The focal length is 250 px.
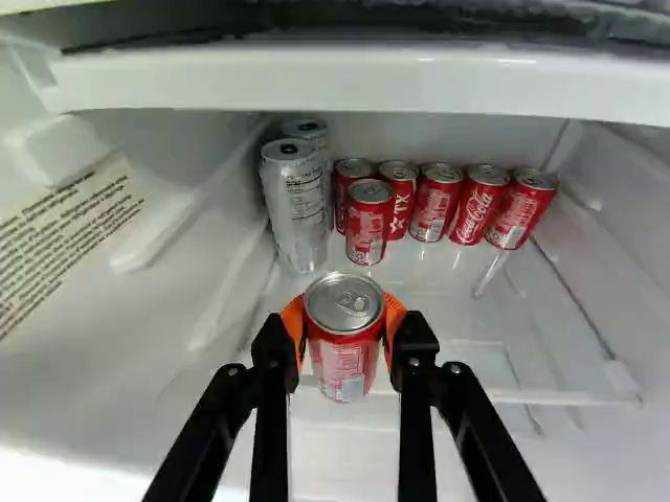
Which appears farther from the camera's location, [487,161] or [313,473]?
[313,473]

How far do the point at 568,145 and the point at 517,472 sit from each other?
388 millimetres

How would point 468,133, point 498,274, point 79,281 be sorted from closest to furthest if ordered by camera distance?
point 79,281 → point 468,133 → point 498,274

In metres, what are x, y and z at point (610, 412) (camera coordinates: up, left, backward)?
(-0.156, -0.276, -0.249)

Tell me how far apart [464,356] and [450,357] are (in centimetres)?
2.4

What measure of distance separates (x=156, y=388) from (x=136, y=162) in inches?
5.33

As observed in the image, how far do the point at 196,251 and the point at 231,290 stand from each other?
59 millimetres

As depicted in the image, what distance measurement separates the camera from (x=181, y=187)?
0.161 m

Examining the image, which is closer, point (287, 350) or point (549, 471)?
point (287, 350)

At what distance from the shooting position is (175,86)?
12.4cm

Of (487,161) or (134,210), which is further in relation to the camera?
(487,161)

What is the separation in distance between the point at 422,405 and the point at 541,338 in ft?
1.156

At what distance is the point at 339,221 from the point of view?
338 mm

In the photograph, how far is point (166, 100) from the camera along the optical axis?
12.5 centimetres

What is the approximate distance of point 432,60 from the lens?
0.382 feet

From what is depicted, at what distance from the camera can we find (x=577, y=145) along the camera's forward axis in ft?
1.000

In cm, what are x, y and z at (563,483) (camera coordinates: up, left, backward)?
(-27.5, -27.2, -29.7)

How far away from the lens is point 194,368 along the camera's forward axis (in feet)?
0.612

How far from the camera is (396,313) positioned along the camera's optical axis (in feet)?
0.541

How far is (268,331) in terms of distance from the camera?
139 mm

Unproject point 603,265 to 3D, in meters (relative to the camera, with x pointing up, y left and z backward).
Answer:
(-0.002, -0.283, -0.268)

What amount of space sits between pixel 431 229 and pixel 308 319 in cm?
26.5

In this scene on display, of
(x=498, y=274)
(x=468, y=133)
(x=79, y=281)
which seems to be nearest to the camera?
(x=79, y=281)
